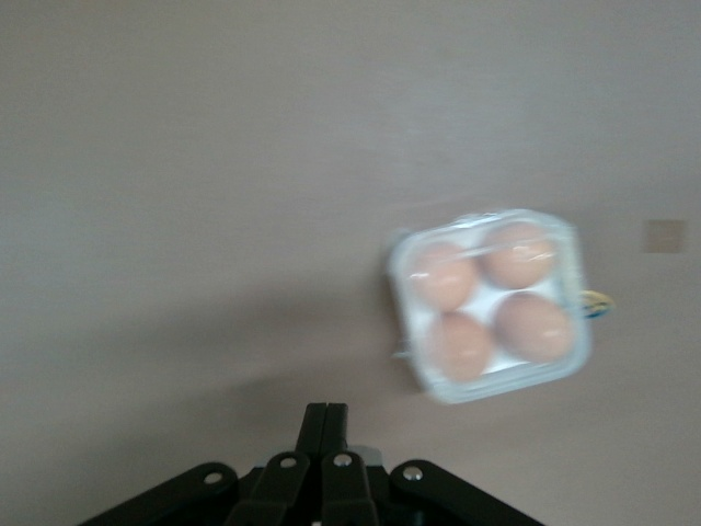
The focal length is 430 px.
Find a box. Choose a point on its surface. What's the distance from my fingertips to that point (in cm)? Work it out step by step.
Where the fingertips would meet: pixel (327, 428), depth ~ 16.4 cm
Box: pixel (490, 308), depth ~ 26.2 cm
Forward = object depth - fingertip depth = 26.2 - 16.4 = 9.8 cm
Right of the fingertips ~ 9.4 cm
Down from the fingertips ~ -3.7 cm
Straight-line distance = sqrt(forward**2 + right**2 + down**2) = sqrt(9.8**2 + 9.4**2 + (-3.7)**2) = 14.1 cm
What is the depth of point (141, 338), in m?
0.29
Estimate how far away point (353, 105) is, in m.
0.28
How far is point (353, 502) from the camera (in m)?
0.09
